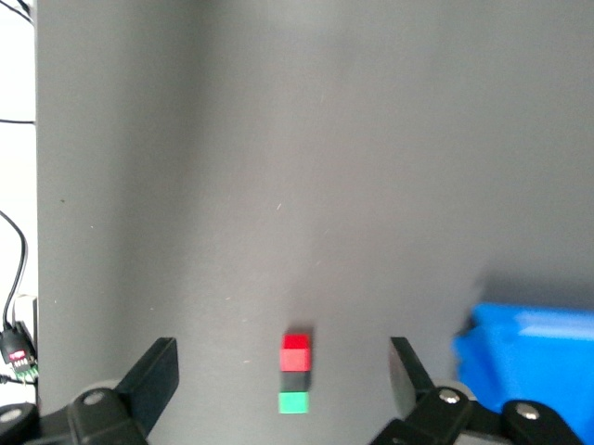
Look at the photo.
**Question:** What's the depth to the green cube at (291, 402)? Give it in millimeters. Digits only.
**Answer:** 508

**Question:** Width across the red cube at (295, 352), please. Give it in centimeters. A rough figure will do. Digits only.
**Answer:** 4

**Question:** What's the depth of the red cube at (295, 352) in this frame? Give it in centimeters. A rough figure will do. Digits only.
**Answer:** 48

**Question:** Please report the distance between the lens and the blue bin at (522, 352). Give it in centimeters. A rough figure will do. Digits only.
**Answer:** 48

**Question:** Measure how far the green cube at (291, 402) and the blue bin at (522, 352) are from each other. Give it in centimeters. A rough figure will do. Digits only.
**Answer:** 33

